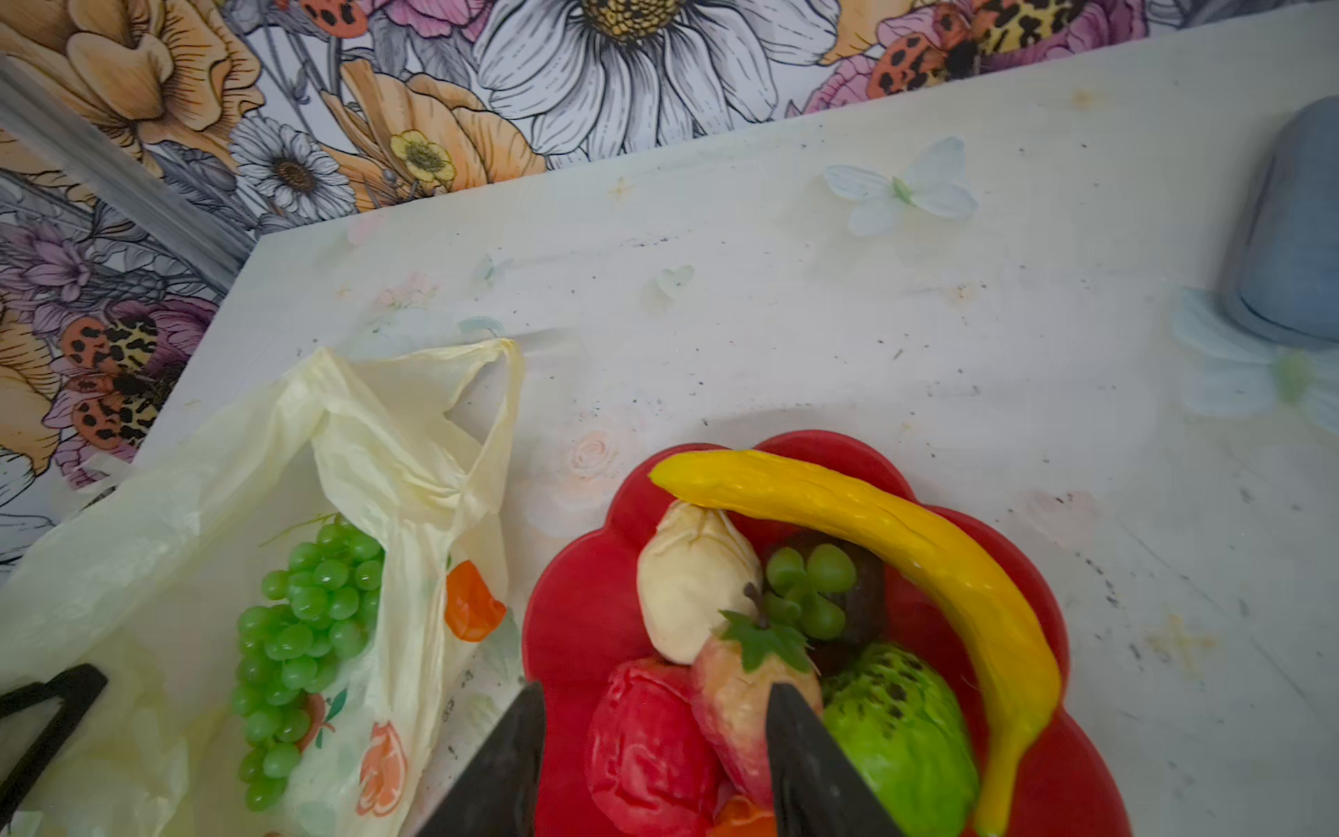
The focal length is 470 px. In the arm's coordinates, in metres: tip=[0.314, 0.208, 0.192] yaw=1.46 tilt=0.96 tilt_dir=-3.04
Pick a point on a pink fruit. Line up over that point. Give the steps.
Pink fruit: at (731, 696)
Going straight down, the gripper lands at: (720, 702)
Error right in the image ~ 0.004 m
Error up in the image ~ 0.002 m
Image right, in the arm's axes = (cos(yaw), sin(yaw)) = (cos(1.46), sin(1.46)) = (0.111, 0.994)
Image up, in the arm's axes = (-sin(yaw), cos(yaw)) = (-0.994, 0.111)
Move = error right * image right + error up * image up = 0.004 * (0.111, 0.994) + 0.002 * (-0.994, 0.111) = (-0.002, 0.004) m
Target = tip + move = (0.314, 0.208) + (-0.002, 0.004) = (0.312, 0.212) m
Distance to move = sqrt((-0.002)**2 + 0.004**2) = 0.004 m
Lined up to begin with (within 0.02 m)? 0.004 < 0.02, so yes
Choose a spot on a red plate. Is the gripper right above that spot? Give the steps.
Red plate: at (579, 593)
Going straight down, the gripper lands at: (720, 702)
Error right in the image ~ -0.086 m
Error up in the image ~ 0.051 m
Image right, in the arm's axes = (cos(yaw), sin(yaw)) = (cos(1.46), sin(1.46)) = (0.111, 0.994)
Image up, in the arm's axes = (-sin(yaw), cos(yaw)) = (-0.994, 0.111)
Move = error right * image right + error up * image up = -0.086 * (0.111, 0.994) + 0.051 * (-0.994, 0.111) = (-0.060, -0.080) m
Target = tip + move = (0.314, 0.208) + (-0.060, -0.080) = (0.254, 0.128) m
Distance to move = sqrt((-0.060)**2 + (-0.080)**2) = 0.100 m
Lined up (within 0.02 m)? 0.100 >= 0.02, so no
